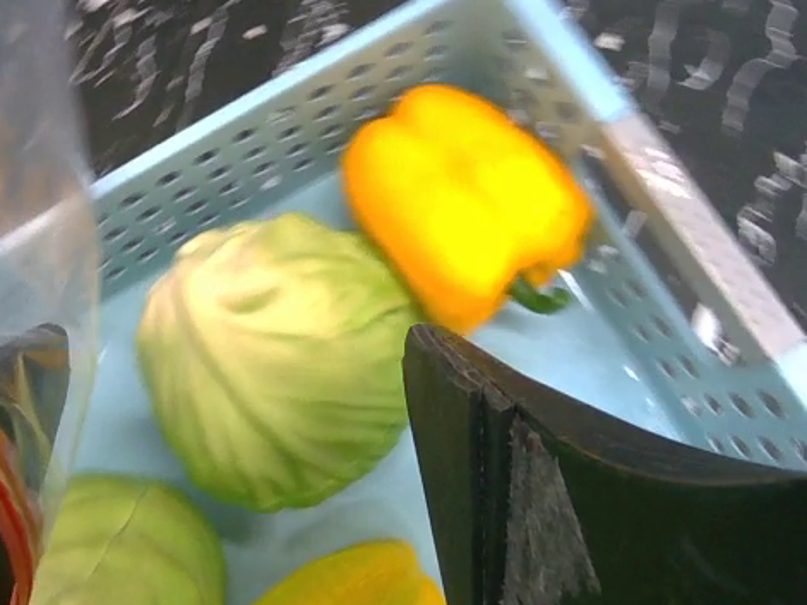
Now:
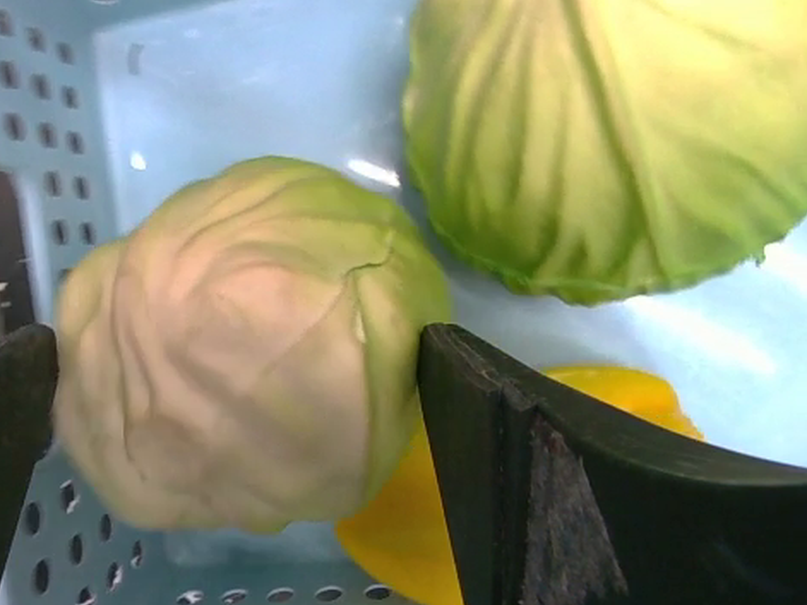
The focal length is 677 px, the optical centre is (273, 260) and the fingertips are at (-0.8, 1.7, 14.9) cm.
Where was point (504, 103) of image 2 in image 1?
[186, 408]
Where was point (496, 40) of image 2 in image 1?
[169, 371]
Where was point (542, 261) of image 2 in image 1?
[253, 493]
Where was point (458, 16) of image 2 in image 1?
[151, 358]
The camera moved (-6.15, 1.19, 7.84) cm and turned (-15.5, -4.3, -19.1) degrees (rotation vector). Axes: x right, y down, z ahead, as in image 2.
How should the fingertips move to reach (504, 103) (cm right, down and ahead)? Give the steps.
In image 1: (186, 408)
Lens distortion: small
Corrected for the turn = (186, 408) rotated by (15.5, 4.3, 19.1) degrees = (225, 198)
Disparity in x = 225 - 504 = -279 px
Pixels from centre = 225 - 273 = -48 px
Depth = (focal length · move right - pixels from centre · move ahead) / disparity = (677 · (-6.15) - (-48) · 7.84) / (-279) = (-4163.55 - (-376.32)) / (-279) = -3787.23 / (-279) = 13.6 cm
Right of the camera = (x - centre x) · depth / focal length = (504 - 273) · 13.6 / 677 = 4.6 cm
Down from the camera = (y - centre y) · depth / focal length = (103 - 260) · 13.6 / 677 = -3.2 cm
From the fingertips = (right, down, depth) - fingertips = (4.6, -3.2, 13.6) - (-0.8, 1.7, 14.9) = (5.4, -4.9, -1.3) cm
Between the fingers? no
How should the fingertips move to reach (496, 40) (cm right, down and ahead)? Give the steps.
In image 1: (169, 371)
Lens distortion: small
Corrected for the turn = (169, 371) rotated by (15.5, 4.3, 19.1) degrees = (220, 158)
Disparity in x = 220 - 496 = -276 px
Pixels from centre = 220 - 273 = -53 px
Depth = (focal length · move right - pixels from centre · move ahead) / disparity = (677 · (-6.15) - (-53) · 7.84) / (-276) = (-4163.55 - (-415.52)) / (-276) = -3748.03 / (-276) = 13.6 cm
Right of the camera = (x - centre x) · depth / focal length = (496 - 273) · 13.6 / 677 = 4.5 cm
Down from the camera = (y - centre y) · depth / focal length = (40 - 260) · 13.6 / 677 = -4.4 cm
From the fingertips = (right, down, depth) - fingertips = (4.5, -4.4, 13.6) - (-0.8, 1.7, 14.9) = (5.3, -6.1, -1.3) cm
Between the fingers? no
